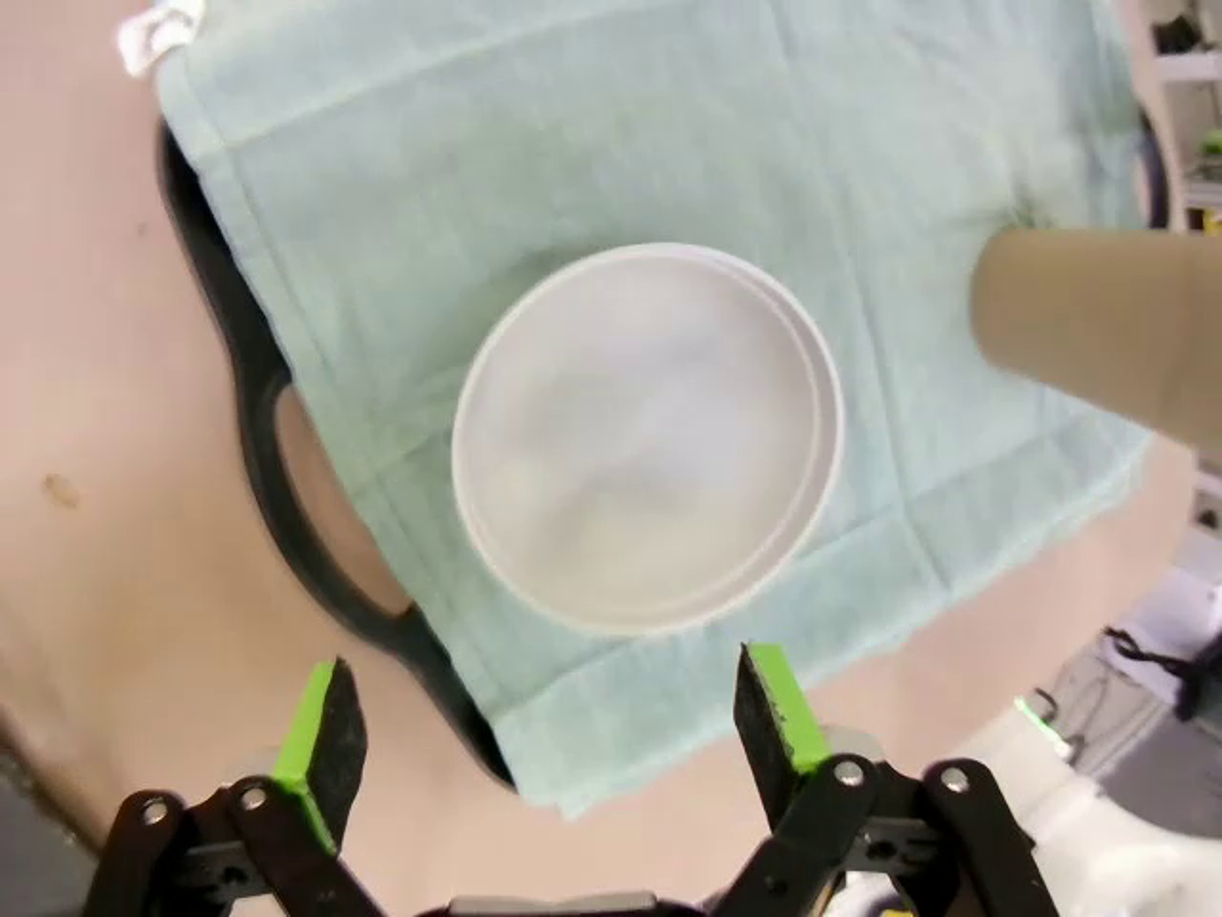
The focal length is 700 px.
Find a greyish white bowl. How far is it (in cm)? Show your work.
Position in the image: (650, 430)
Endpoints: (513, 306), (777, 570)
Apparent size = sqrt((777 - 513)^2 + (570 - 306)^2) = 373 px
True size: about 11.2 cm
Distance from the camera = focal length * true size / apparent size = 700 * 11.2 / 373 = 21.0 cm
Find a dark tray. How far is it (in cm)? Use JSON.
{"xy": [281, 484], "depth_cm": 18.7}
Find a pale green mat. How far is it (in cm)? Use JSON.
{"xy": [575, 172], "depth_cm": 20.3}
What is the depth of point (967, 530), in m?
0.286
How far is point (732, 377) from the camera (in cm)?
21.7
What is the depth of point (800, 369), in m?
0.206
